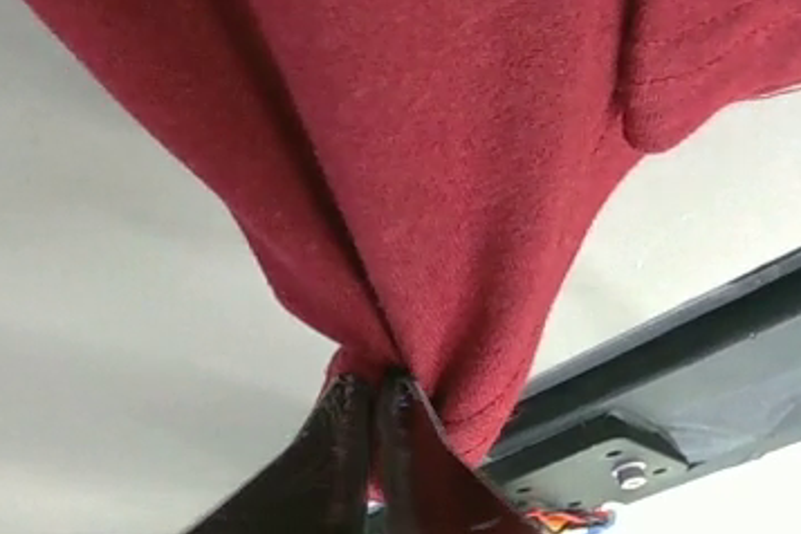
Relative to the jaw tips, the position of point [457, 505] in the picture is lower.
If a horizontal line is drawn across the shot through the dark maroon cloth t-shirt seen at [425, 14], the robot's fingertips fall below it.
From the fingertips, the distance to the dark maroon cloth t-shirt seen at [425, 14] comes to 63 mm.
